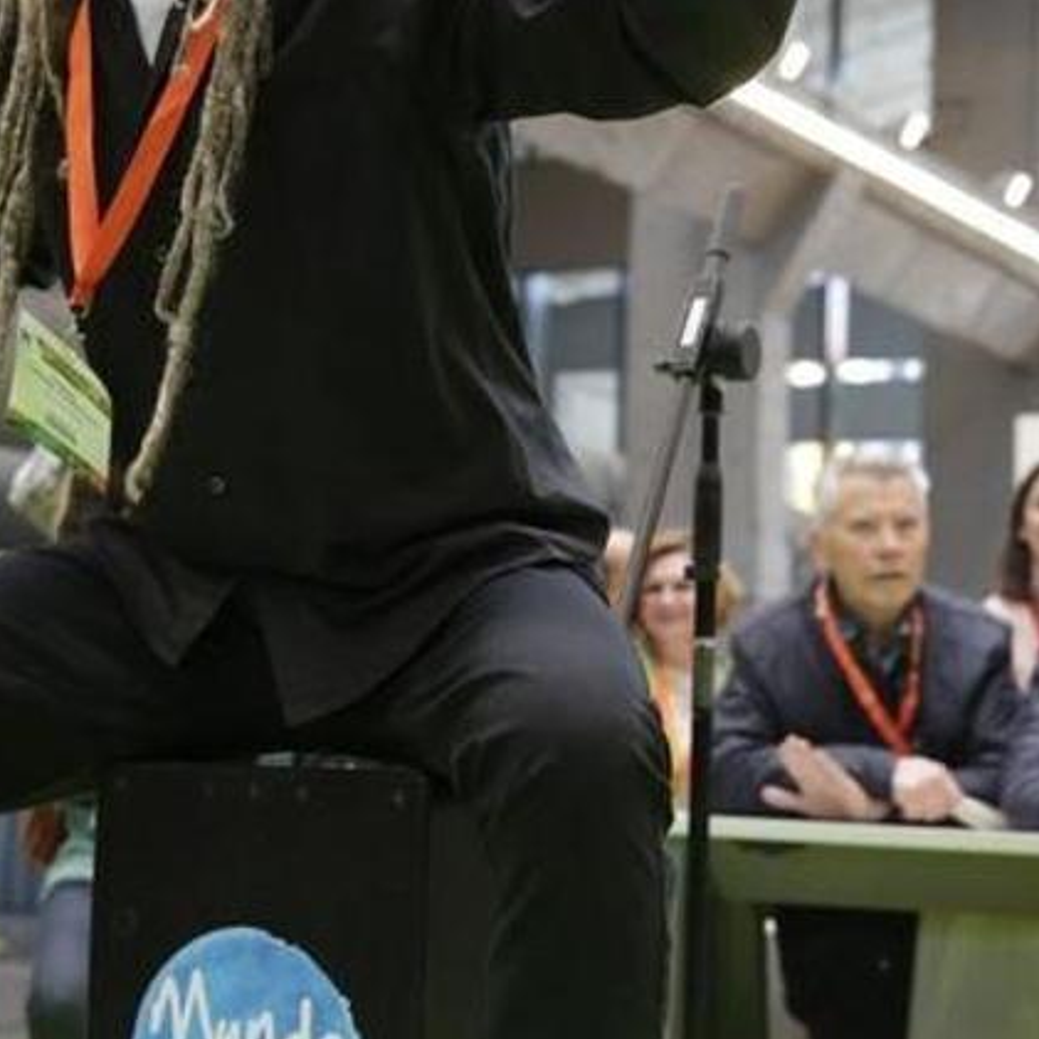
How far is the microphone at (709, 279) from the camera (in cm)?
308.8
